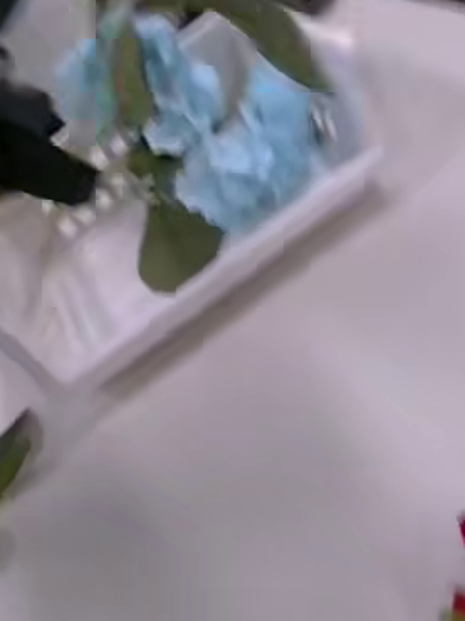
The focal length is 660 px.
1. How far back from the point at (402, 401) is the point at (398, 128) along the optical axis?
It's 193 millimeters farther away.
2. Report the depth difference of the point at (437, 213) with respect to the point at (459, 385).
Around 109 millimeters deeper.
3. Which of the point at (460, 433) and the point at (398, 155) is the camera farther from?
The point at (398, 155) is further.
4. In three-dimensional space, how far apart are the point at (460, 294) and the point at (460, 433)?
Looks like 111 millimeters.
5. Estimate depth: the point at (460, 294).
469 millimeters from the camera.
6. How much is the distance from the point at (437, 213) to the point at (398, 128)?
Somewhere around 131 millimeters.
